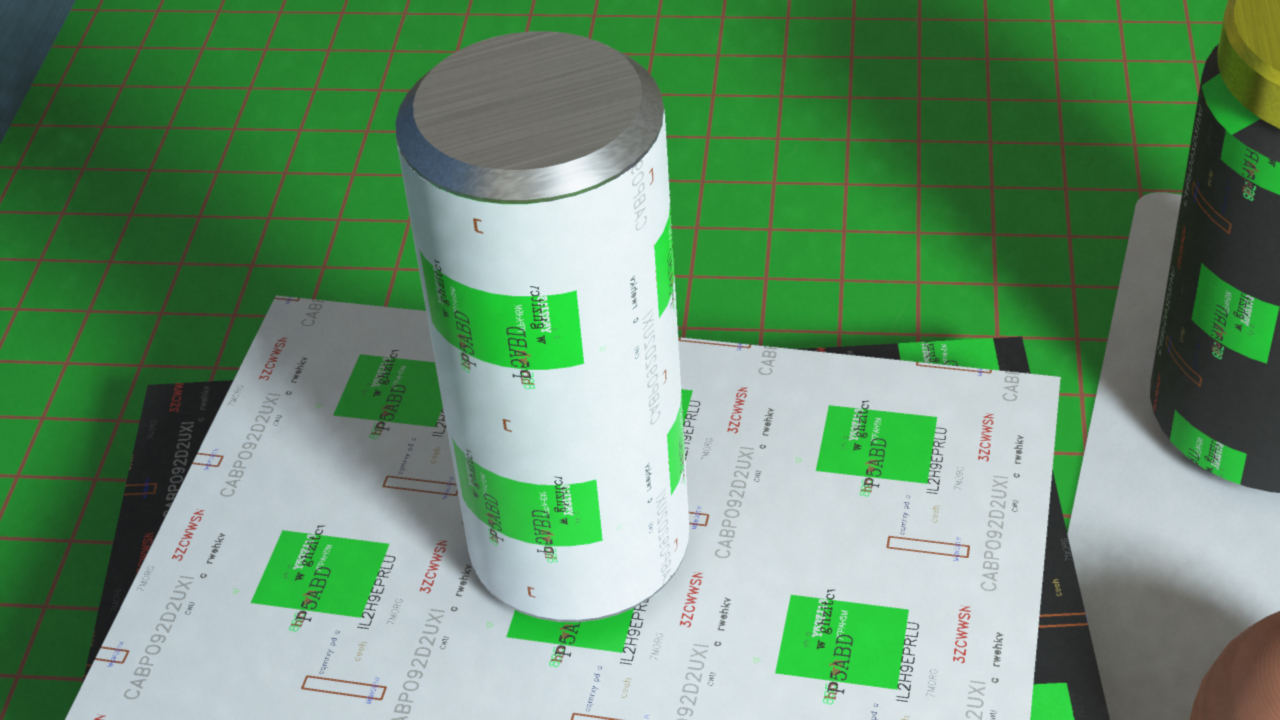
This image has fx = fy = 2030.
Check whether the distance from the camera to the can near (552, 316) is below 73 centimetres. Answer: Yep.
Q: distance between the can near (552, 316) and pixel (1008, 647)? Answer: 13.9 centimetres.
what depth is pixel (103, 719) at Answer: 46.0 centimetres.
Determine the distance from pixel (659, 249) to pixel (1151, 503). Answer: 20.2 centimetres.
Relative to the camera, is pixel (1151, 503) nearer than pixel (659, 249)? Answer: Nope.
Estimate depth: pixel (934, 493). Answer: 49.6 centimetres.
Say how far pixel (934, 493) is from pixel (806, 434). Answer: 3.7 centimetres.
